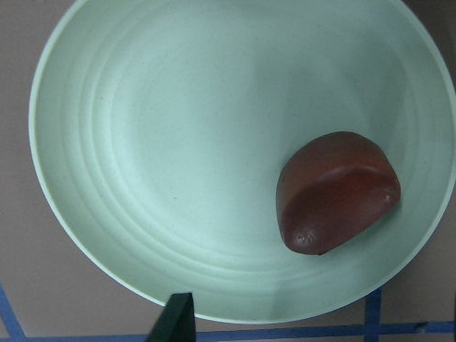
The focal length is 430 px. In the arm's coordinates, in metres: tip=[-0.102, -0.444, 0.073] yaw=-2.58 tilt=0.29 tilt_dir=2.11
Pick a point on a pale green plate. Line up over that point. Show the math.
Pale green plate: at (130, 112)
Spot straight below the gripper: (315, 233)
Gap right in the image: about -0.092 m
Gap up in the image: about 0.052 m
Image right, in the arm's axes = (cos(yaw), sin(yaw)) = (cos(-2.58), sin(-2.58)) = (-0.846, -0.533)
Image up, in the arm's axes = (-sin(yaw), cos(yaw)) = (0.533, -0.846)
Move = gap right * image right + gap up * image up = -0.092 * (-0.846, -0.533) + 0.052 * (0.533, -0.846) = (0.106, 0.005) m
Target = tip + move = (-0.102, -0.444) + (0.106, 0.005) = (0.004, -0.439) m
Length of the move = sqrt(0.106^2 + 0.005^2) = 0.106 m
Already lined up (within 0.02 m)? 0.106 >= 0.02, so no
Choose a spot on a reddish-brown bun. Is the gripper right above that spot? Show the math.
Reddish-brown bun: at (338, 193)
Spot straight below the gripper: (315, 233)
Gap right in the image: about 0.010 m
Gap up in the image: about 0.021 m
Image right, in the arm's axes = (cos(yaw), sin(yaw)) = (cos(-2.58), sin(-2.58)) = (-0.846, -0.533)
Image up, in the arm's axes = (-sin(yaw), cos(yaw)) = (0.533, -0.846)
Move = gap right * image right + gap up * image up = 0.010 * (-0.846, -0.533) + 0.021 * (0.533, -0.846) = (0.003, -0.023) m
Target = tip + move = (-0.102, -0.444) + (0.003, -0.023) = (-0.099, -0.467) m
Length of the move = sqrt(0.003^2 + (-0.023)^2) = 0.023 m
Lined up (within 0.02 m)? 0.023 >= 0.02, so no
